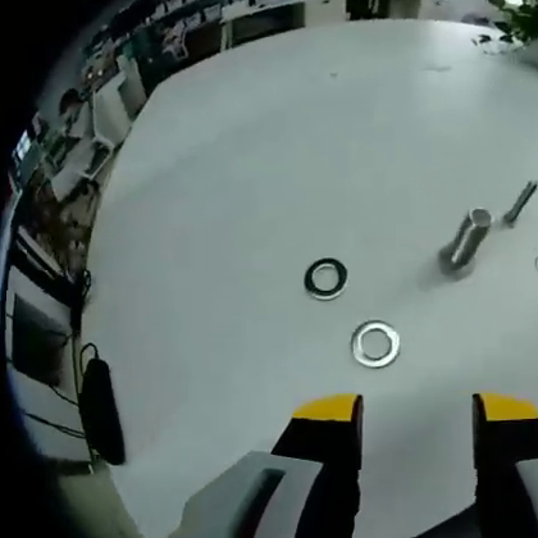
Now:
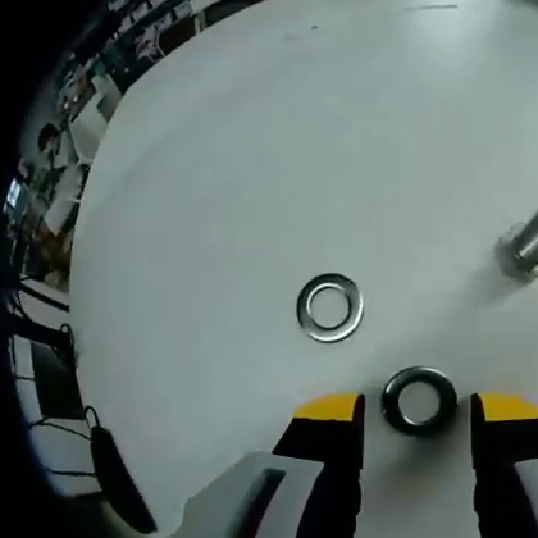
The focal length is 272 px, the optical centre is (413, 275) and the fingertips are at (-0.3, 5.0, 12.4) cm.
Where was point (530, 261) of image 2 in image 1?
[458, 264]
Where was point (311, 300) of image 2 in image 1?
[315, 274]
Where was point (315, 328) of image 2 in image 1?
[315, 291]
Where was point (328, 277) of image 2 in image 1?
[328, 260]
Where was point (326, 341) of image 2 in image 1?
[321, 299]
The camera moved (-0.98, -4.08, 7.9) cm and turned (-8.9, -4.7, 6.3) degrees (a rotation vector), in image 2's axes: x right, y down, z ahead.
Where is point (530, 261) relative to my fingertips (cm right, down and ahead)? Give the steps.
Match in image 1: (458, 264)
Lens distortion: too large to triangulate
Estimated depth ≈ 13.2 cm
Right of the camera ≈ 6.1 cm
Down from the camera ≈ -0.7 cm
Offset = (right, down, depth) − fingertips = (6.1, -0.7, 13.2) − (-0.3, 5.0, 12.4) = (6.4, -5.7, 0.8) cm
Would the fingertips close on that exact spot? no
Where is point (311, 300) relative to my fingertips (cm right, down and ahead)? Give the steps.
Match in image 1: (315, 274)
Lens distortion: small
Without the rotation = (315, 274) rotated by (8.9, 4.7, -6.3) degrees = (337, 241)
Disparity in y = 241 − 300 = -59 px
Pixels from centre = 241 − 275 = -34 px
Depth = (focal length × move down − pixels from centre × move ahead) ÷ disparity = (272 × (-4.08) − (-34) × 7.9) ÷ (-59) = (-1109.76 − (-268.6)) ÷ (-59) = -841.16 ÷ (-59) = 14.3 cm
Right of the camera ≈ -5.6 cm
Down from the camera ≈ 1.4 cm
Offset = (right, down, depth) − fingertips = (-5.6, 1.4, 14.3) − (-0.3, 5.0, 12.4) = (-5.3, -3.6, 1.9) cm
Would the fingertips close on that exact spot? no
